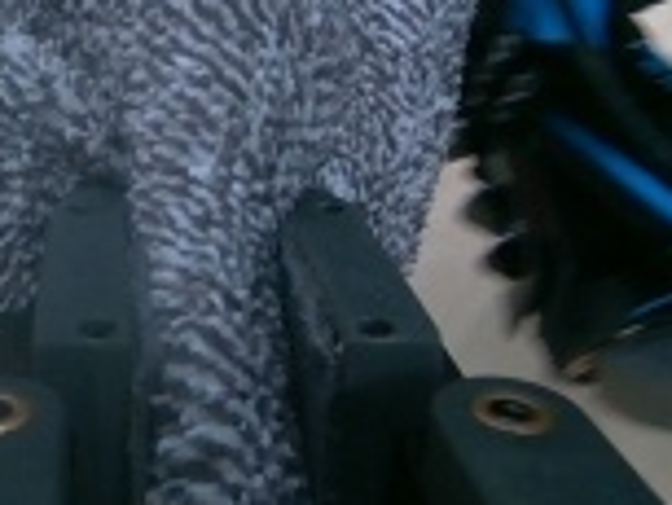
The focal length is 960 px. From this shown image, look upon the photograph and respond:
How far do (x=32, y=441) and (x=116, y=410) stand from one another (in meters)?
0.011

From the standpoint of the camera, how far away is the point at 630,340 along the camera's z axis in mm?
140

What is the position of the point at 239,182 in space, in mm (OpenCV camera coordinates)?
(-10, -7, 96)

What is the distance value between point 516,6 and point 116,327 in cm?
9.8

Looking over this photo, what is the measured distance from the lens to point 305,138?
107 mm

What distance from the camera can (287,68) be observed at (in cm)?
10.6

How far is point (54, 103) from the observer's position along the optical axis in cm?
10.2

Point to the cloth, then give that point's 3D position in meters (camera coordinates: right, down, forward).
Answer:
[142,50], at (-0.020, -0.021, 0.098)

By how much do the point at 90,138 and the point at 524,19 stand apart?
0.077 metres

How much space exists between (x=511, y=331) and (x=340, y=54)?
0.173 metres

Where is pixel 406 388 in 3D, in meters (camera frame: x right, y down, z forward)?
(0.005, 0.011, 0.079)

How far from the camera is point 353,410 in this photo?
79 millimetres

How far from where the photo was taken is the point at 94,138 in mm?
102

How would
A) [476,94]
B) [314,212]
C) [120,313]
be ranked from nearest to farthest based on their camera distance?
[120,313] → [314,212] → [476,94]

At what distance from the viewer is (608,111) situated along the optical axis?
0.483 ft

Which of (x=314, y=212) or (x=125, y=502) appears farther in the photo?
(x=314, y=212)

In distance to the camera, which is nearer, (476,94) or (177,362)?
(177,362)

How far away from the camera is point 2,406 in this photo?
0.228 ft

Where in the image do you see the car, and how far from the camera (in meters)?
(634, 182), 0.142 meters
